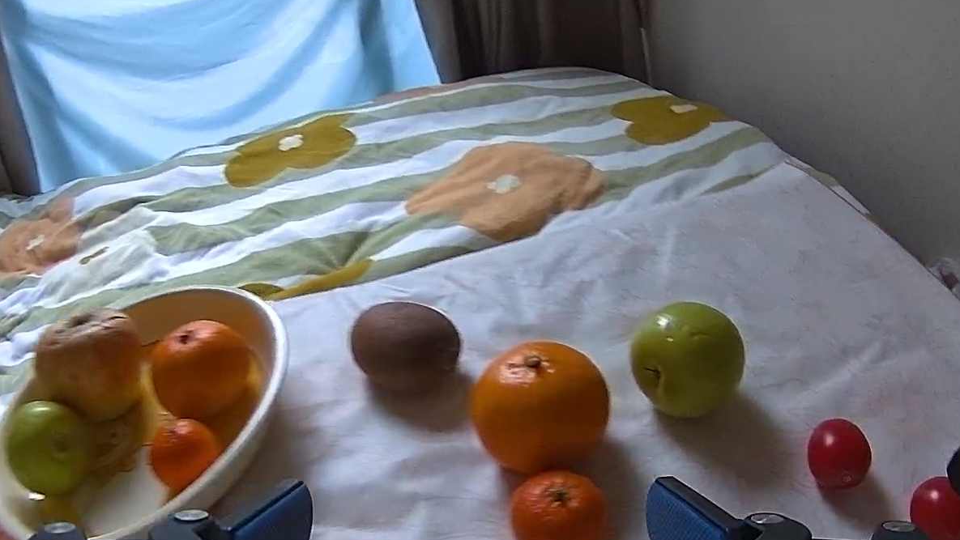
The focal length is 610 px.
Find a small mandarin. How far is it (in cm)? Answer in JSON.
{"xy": [559, 515], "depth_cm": 21.9}
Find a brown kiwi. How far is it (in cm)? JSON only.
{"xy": [405, 346], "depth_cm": 30.1}
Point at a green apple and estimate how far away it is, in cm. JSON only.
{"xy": [689, 359], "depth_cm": 25.4}
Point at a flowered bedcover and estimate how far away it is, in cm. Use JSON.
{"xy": [298, 177], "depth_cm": 97.7}
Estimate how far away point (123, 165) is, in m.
1.383
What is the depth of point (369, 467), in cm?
27.7
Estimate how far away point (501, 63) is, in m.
1.416
